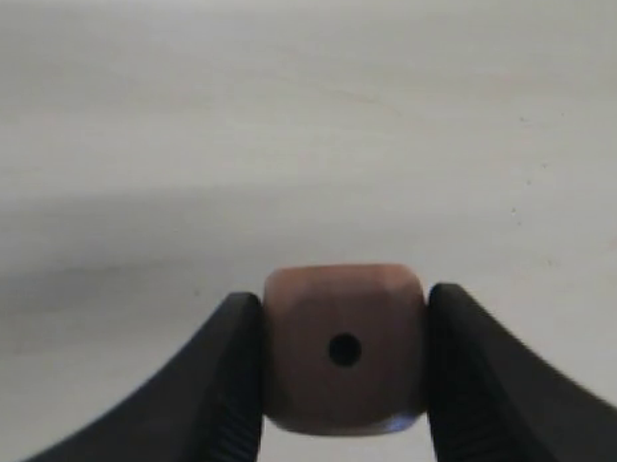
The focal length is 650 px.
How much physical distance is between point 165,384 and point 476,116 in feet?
0.599

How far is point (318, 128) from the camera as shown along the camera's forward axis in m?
0.215

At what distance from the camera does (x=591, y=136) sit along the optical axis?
26.4 centimetres

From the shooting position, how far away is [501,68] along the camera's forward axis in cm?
23.8

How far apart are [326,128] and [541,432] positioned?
15.6cm

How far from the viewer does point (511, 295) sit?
269 millimetres

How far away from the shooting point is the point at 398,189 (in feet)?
0.767

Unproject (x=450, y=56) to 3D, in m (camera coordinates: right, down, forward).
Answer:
(0.050, -0.062, 0.227)

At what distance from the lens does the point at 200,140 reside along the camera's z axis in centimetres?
20.0

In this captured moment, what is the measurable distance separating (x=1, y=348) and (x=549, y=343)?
0.698 feet

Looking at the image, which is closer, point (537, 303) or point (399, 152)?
point (399, 152)

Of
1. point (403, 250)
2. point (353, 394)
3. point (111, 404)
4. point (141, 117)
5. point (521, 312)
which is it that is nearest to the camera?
point (353, 394)

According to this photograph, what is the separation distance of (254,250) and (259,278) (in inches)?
0.40

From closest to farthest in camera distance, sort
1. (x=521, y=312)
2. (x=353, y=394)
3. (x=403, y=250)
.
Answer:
(x=353, y=394) < (x=403, y=250) < (x=521, y=312)

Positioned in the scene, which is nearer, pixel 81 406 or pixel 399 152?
pixel 81 406

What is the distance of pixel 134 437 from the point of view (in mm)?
74

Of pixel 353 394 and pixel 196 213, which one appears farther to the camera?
pixel 196 213

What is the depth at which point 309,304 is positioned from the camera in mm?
110

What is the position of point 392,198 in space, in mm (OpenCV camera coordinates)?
(30, -12, 234)

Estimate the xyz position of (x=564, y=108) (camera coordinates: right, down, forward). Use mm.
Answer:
(100, -48, 254)

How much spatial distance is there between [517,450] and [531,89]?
205mm

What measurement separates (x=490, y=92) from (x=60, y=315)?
164 millimetres

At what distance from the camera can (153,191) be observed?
19.9cm
